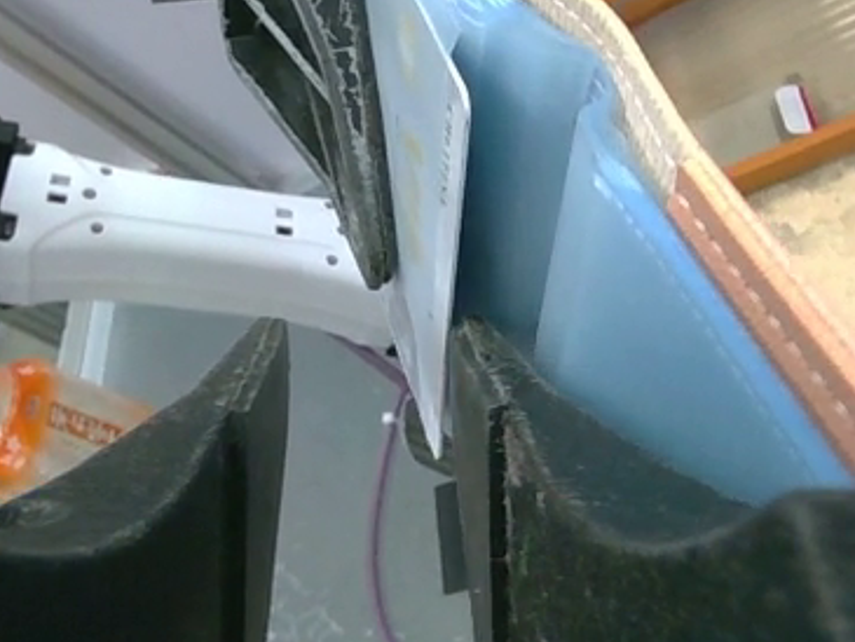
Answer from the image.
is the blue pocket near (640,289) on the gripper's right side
yes
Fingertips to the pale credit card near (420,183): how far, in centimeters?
2.5 cm
